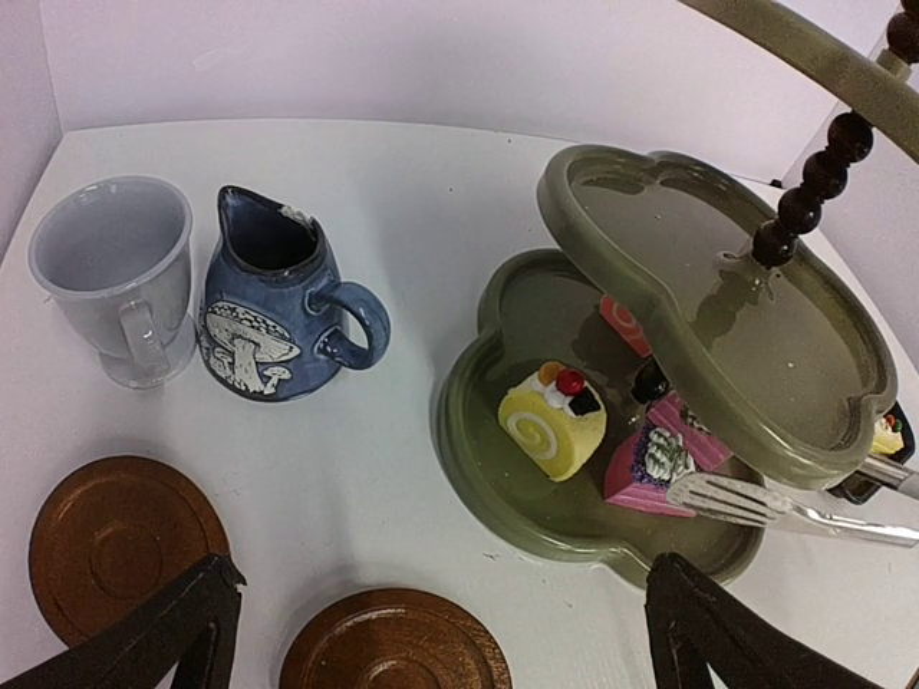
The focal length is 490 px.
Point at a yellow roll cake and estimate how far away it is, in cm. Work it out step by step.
Position in the image: (553, 421)
Opposite edges: (523, 381), (591, 453)
Apparent size = √((591 − 523)² + (453 − 381)²) = 99 px
True size ≈ 5.6 cm
Distance from the camera = focal length × true size ÷ apparent size = 490 × 5.6 ÷ 99 = 27.7 cm
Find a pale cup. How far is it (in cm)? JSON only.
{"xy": [115, 273], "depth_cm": 23.8}
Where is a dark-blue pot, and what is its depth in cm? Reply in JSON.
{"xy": [273, 309], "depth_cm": 22.7}
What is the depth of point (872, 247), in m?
0.622
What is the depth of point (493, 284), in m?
0.353
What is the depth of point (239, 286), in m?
0.220
